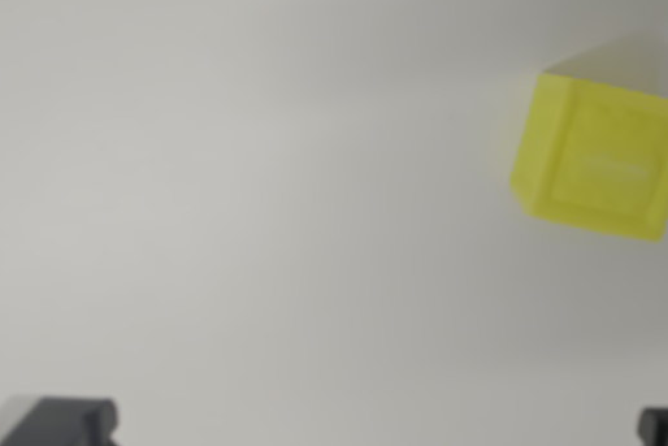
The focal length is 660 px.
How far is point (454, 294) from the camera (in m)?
0.328
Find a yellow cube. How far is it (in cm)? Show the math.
Pixel: (604, 150)
Endpoints: (588, 227), (621, 88)
Apparent size = √((621 − 588)² + (227 − 88)²) = 143 px
Physical size ≈ 5.4 cm
Depth = focal length × physical size ÷ apparent size = 660 × 5.4 ÷ 143 = 24.9 cm
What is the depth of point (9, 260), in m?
0.326
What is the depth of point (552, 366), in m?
0.339
